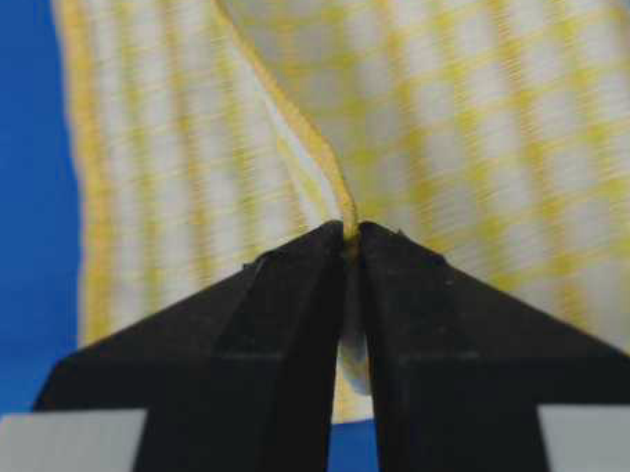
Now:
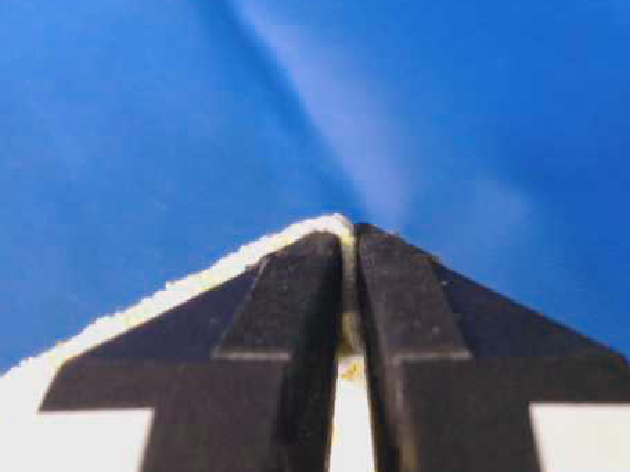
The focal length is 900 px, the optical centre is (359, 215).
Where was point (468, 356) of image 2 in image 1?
on the gripper
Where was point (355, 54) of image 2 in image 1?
out of view
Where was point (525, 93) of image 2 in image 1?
out of view
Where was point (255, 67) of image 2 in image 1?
out of view
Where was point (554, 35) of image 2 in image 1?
out of view
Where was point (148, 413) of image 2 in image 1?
on the gripper
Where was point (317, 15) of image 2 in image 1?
out of view
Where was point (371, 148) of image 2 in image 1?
out of view
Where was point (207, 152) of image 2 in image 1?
out of view
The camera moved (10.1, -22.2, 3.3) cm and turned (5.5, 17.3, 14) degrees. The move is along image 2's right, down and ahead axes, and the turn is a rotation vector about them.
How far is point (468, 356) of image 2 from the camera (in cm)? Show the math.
In image 1: it moves with the camera, so can't triangulate
Depth ≈ 8.7 cm
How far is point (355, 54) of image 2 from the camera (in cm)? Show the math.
In image 1: out of view, so can't triangulate
Depth ≈ 29.4 cm
